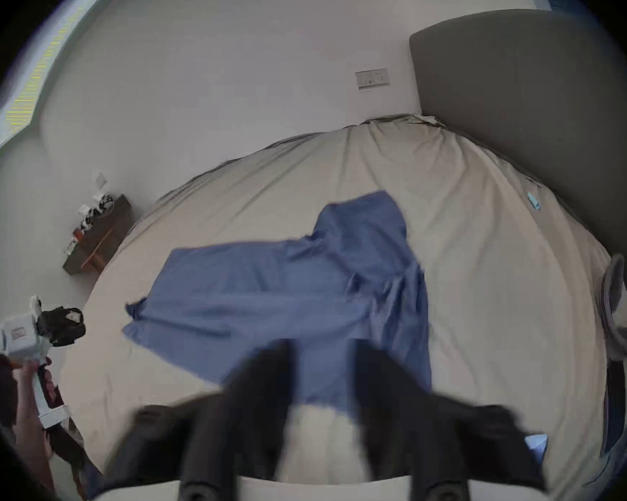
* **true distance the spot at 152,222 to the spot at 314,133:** 41 in
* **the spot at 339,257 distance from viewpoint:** 13 in
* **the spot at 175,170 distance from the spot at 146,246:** 29 in
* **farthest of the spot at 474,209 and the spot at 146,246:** The spot at 146,246
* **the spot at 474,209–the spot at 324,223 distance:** 12 in
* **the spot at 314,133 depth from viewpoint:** 42 in
